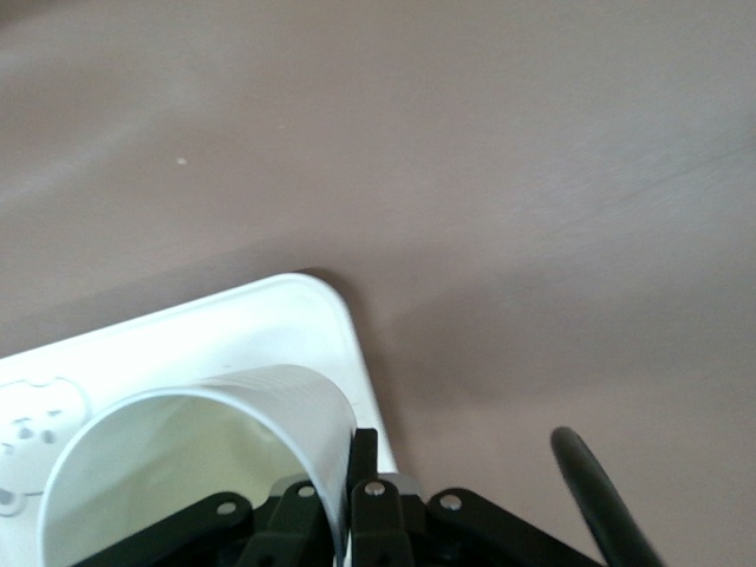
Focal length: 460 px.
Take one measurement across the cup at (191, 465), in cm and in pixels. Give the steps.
True span ≈ 7.7 cm
Edge pixels: (54, 467), (347, 464)
Span in pixels = √((347 − 54)² + (467 − 464)²) = 293 px
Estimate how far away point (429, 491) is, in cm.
26.7
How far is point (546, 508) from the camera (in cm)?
25.9
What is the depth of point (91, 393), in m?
0.290
